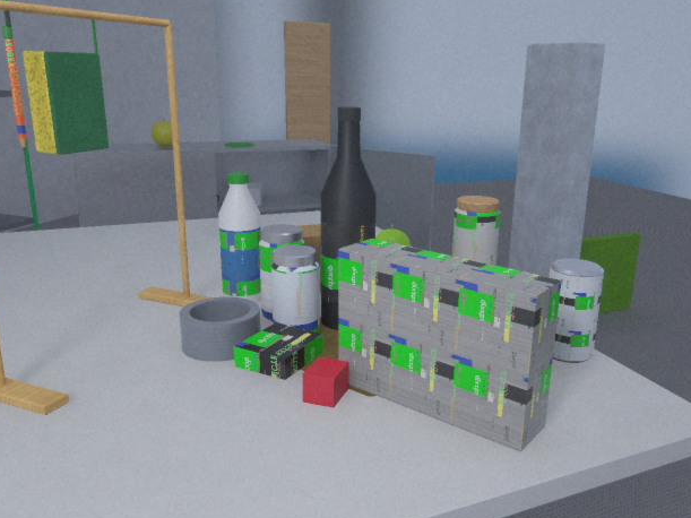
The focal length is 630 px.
In the real scene, the spot at (x=299, y=413) and the sponge at (x=66, y=101) are separated by 44.0 centimeters, point to point.
The bottle at (x=344, y=209) lies at roughly 83.1 centimeters from the camera.
For the spot at (x=267, y=314) versus the box at (x=449, y=337), the deeper object is the spot at (x=267, y=314).
The camera's distance to the sponge at (x=66, y=101) comes out to 74.3 centimeters.
From the lens, the spot at (x=275, y=386) is about 73.3 centimeters away.
The distance between the lens and the spot at (x=299, y=413) is 67.5 centimeters.
The spot at (x=529, y=380) has a depth from the camera of 57.8 centimeters.
In camera coordinates, the spot at (x=533, y=317) has a depth of 55.8 centimeters.
